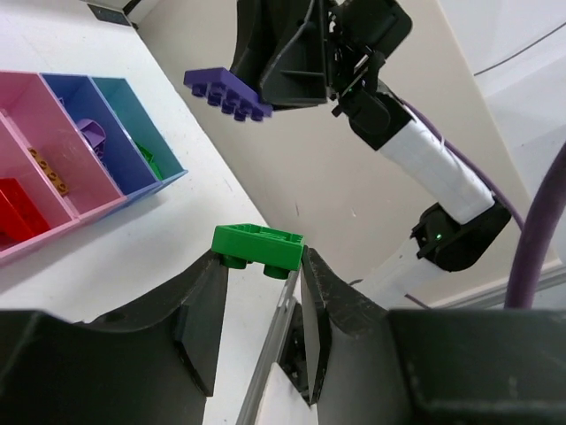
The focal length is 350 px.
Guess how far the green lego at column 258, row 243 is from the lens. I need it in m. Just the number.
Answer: 0.119
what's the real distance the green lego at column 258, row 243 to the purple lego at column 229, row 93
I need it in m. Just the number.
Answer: 0.140
